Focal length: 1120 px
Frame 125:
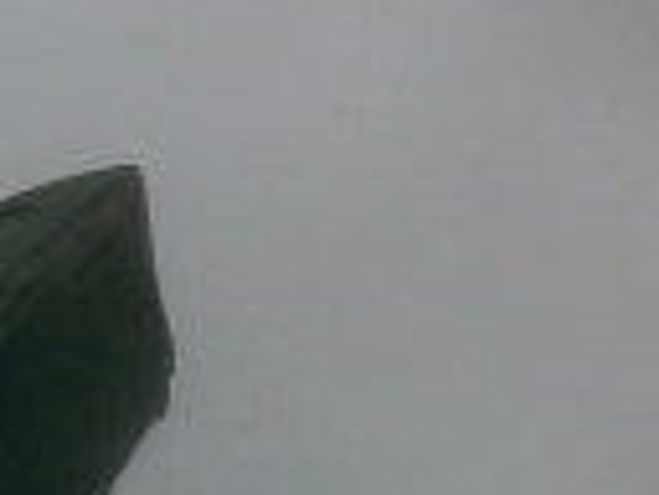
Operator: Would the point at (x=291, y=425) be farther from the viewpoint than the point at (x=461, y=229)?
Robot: no
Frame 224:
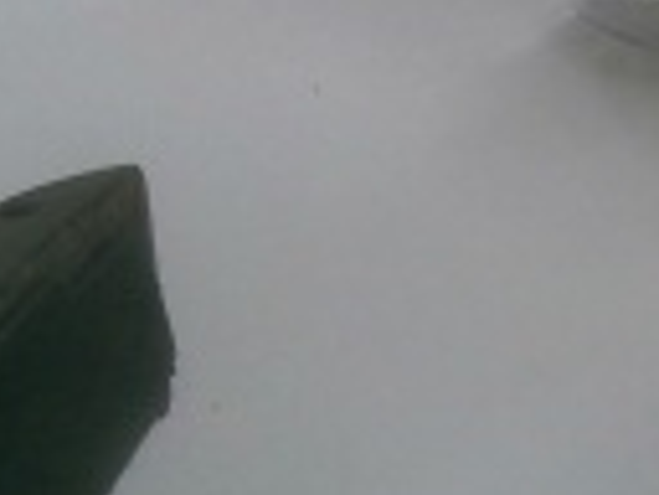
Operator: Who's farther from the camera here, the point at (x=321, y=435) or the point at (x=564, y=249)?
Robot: point at (x=564, y=249)
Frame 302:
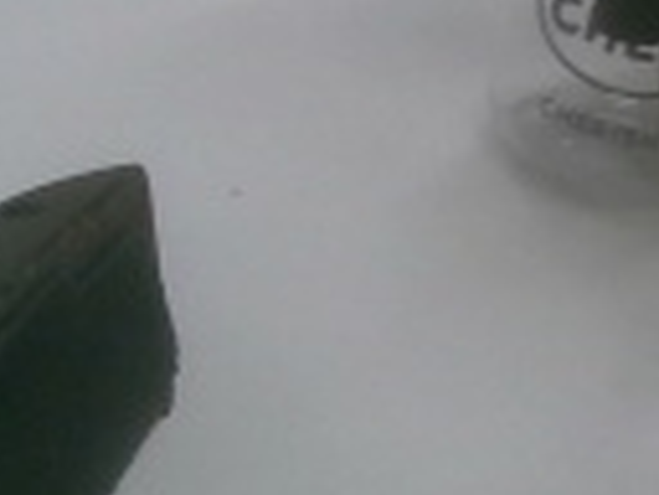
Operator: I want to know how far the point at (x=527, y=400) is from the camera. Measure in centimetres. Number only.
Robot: 21.6
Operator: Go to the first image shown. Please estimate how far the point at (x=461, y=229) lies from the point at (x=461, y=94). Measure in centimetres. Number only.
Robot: 6.1
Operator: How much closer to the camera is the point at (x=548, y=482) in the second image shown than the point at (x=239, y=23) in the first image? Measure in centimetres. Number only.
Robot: 14.7
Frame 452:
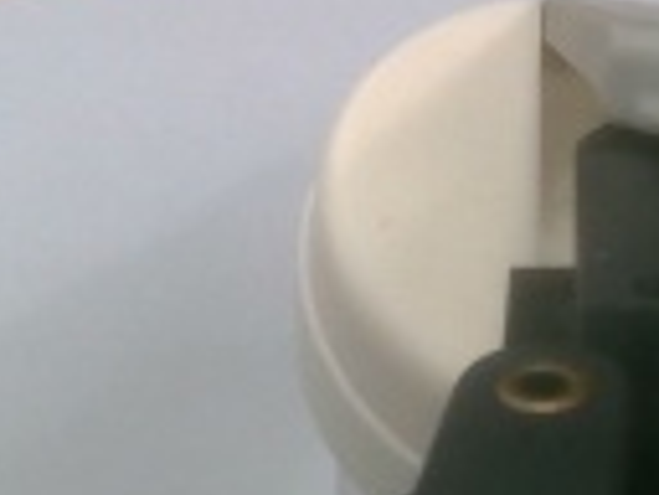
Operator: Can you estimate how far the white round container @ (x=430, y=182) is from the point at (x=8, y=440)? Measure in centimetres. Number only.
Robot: 14.3
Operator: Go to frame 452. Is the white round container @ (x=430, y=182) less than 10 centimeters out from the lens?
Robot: no
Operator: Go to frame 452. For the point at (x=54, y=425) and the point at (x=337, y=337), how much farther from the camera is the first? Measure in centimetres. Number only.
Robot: 11.8
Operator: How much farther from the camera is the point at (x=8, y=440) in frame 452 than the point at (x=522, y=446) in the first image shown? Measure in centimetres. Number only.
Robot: 4.9
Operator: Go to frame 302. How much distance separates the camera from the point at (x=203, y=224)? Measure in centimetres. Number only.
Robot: 25.4
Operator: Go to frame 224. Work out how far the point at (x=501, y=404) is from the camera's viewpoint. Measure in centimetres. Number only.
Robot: 19.6
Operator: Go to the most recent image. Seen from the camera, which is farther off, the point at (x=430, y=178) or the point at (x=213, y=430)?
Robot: point at (x=213, y=430)
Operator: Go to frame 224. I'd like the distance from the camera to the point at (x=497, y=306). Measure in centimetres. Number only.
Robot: 21.7
